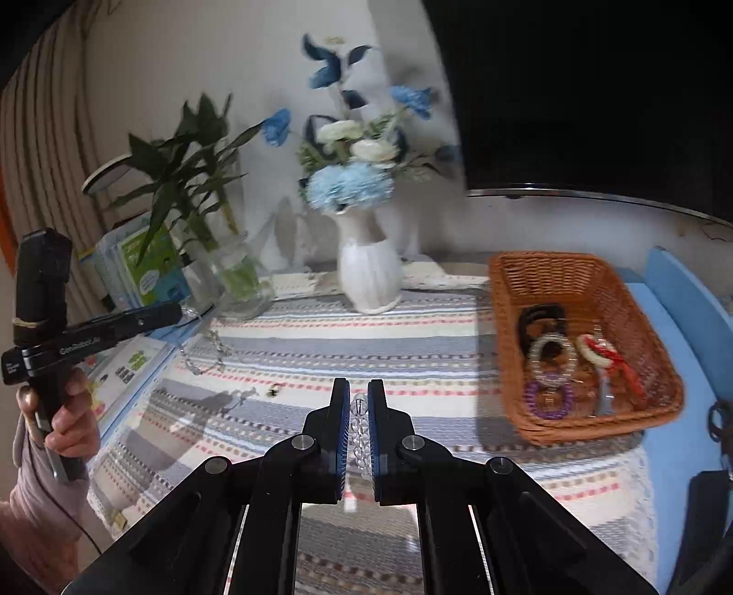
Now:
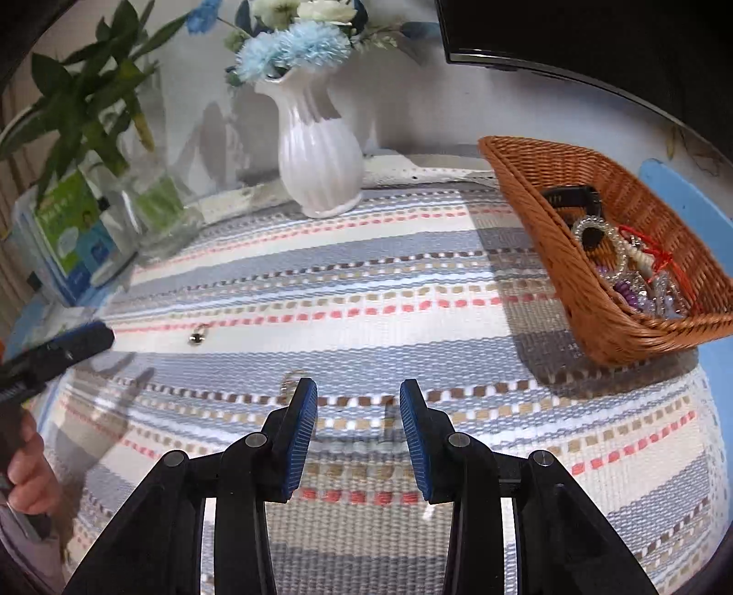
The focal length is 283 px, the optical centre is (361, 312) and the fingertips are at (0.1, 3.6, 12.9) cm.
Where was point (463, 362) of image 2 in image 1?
[438, 431]
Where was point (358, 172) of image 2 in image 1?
[397, 282]
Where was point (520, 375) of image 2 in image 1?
[471, 443]
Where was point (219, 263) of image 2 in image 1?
[289, 337]
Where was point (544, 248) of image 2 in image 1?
[502, 359]
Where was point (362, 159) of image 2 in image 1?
[402, 267]
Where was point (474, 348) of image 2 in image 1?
[448, 423]
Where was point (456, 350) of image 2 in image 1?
[435, 423]
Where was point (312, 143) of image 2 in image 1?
[363, 259]
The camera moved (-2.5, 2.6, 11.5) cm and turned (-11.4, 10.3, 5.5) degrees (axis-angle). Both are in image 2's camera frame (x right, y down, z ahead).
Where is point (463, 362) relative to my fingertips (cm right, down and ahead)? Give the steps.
Match in image 1: (438, 431)
Lens distortion: too large to triangulate
Depth by eye ≈ 15.7 cm
Right of the camera ≈ 6.0 cm
Down from the camera ≈ 3.0 cm
From the fingertips = (right, down, depth) - fingertips = (6.0, 3.0, 15.7) - (0.1, 3.6, 12.9) = (5.9, -0.6, 2.8) cm
Between the fingers? no
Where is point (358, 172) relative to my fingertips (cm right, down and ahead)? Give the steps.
Match in image 1: (397, 282)
Lens distortion: too large to triangulate
Depth by eye ≈ 28.2 cm
Right of the camera ≈ -0.3 cm
Down from the camera ≈ -15.3 cm
From the fingertips = (right, down, depth) - fingertips = (-0.3, -15.3, 28.2) - (0.1, 3.6, 12.9) = (-0.4, -18.9, 15.3) cm
Between the fingers? no
